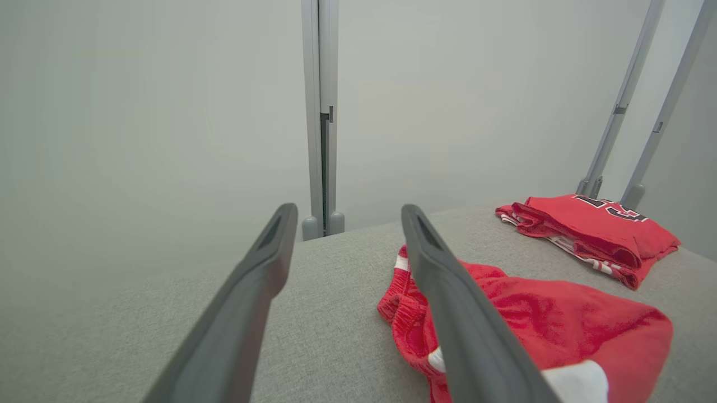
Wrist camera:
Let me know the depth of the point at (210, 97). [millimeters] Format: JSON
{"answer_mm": 485}
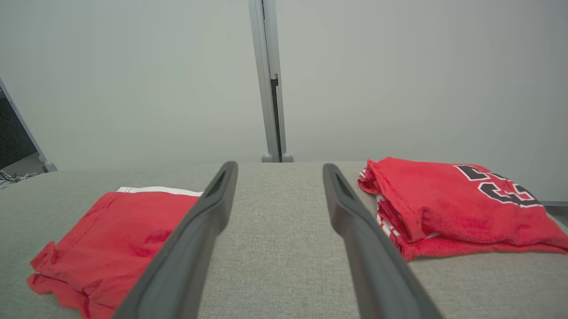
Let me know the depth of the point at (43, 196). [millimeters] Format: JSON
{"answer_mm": 398}
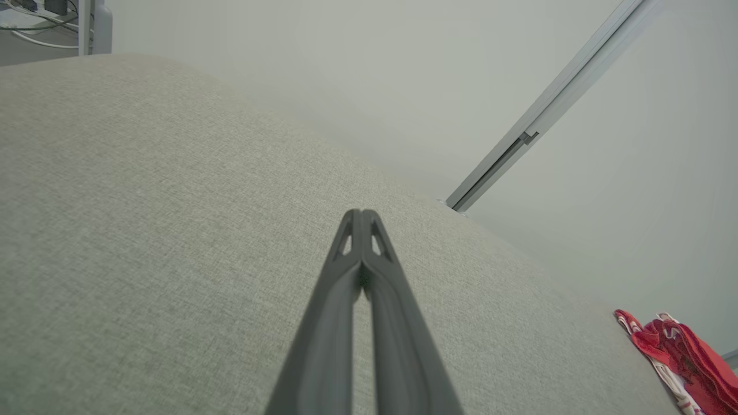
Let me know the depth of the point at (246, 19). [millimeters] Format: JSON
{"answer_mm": 611}
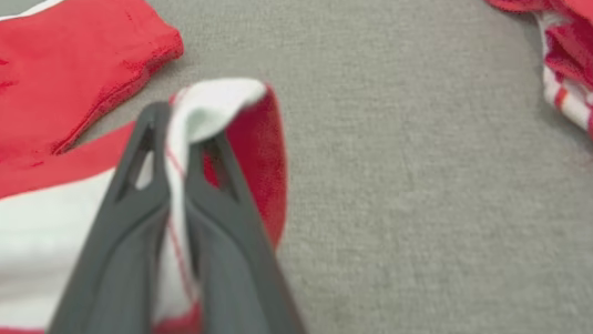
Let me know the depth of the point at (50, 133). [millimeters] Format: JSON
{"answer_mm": 249}
